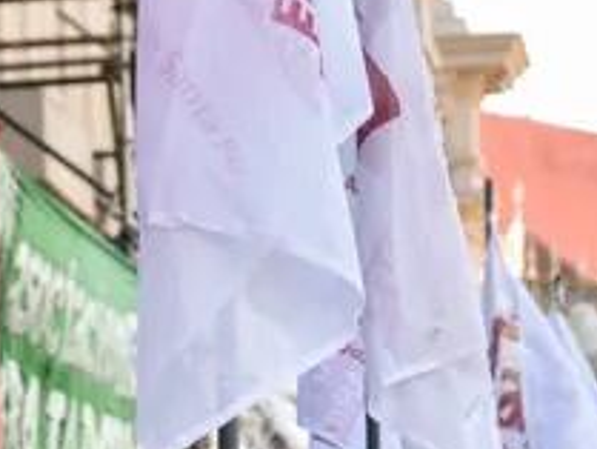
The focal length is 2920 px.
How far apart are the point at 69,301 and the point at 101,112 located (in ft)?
32.7

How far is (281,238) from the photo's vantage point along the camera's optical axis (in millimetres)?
6740

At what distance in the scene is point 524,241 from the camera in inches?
1848

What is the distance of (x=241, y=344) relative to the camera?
6.72 m

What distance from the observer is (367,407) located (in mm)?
8106

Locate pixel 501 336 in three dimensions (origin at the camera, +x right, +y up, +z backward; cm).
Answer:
(94, -52, -1358)

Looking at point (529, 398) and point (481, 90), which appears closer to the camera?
point (529, 398)

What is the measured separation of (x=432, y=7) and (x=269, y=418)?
18.6 metres

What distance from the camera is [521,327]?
15.3 m

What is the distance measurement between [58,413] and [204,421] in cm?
513

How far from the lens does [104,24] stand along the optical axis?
2282 cm

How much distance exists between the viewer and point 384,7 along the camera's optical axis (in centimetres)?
856

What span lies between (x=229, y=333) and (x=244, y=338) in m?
0.04

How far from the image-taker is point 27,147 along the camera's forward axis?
18.8 metres

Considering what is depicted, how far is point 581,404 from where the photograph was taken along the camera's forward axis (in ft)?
50.1

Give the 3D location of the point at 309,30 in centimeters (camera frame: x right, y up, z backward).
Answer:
(3, 46, -701)

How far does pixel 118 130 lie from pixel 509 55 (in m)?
19.2

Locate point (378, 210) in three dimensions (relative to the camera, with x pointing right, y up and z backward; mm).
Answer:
(225, 40, -8230)

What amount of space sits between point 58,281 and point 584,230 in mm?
66472
